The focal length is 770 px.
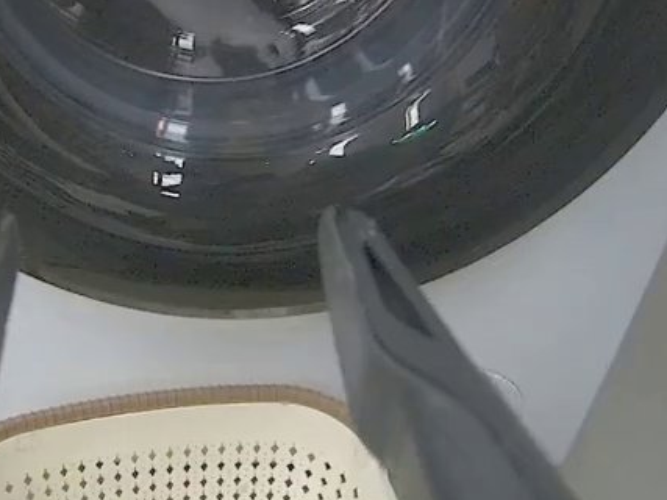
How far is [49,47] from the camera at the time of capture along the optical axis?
0.42 m

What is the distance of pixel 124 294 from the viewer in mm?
460

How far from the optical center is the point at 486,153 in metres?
0.44

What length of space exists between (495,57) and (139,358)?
31.9cm

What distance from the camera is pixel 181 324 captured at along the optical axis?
538 millimetres

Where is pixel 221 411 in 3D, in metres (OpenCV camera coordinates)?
(-0.080, 0.115, 0.545)

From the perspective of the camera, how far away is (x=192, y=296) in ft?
1.53

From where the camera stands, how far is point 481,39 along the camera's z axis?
43.2cm

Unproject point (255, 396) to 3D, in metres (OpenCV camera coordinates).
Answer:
(-0.057, 0.104, 0.549)

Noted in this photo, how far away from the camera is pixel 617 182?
518 millimetres

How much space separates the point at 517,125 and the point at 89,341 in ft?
1.05

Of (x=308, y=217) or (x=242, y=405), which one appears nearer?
(x=308, y=217)

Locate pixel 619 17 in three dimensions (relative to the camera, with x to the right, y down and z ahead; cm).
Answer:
(13.7, -11.3, 39.4)

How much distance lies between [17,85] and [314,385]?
0.32 m

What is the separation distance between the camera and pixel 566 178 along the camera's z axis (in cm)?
44.4

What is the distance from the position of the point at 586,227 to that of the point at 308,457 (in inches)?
9.74

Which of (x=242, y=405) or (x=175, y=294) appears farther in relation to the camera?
(x=242, y=405)

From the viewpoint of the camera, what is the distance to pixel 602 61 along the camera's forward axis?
0.41m

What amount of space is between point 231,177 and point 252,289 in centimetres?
7.3

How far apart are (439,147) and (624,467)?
1.442ft
